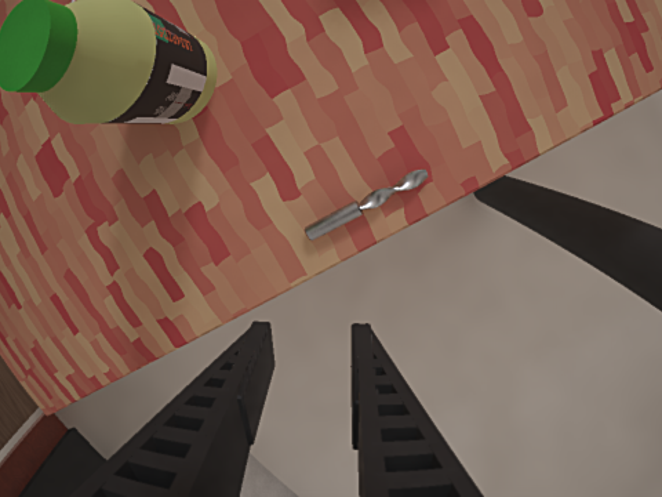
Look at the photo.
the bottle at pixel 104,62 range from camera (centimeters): 9
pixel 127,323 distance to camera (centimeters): 23
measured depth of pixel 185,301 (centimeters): 22
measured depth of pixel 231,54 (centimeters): 17
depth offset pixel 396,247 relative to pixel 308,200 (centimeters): 77
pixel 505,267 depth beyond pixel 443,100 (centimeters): 80
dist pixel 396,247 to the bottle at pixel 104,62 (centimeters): 92
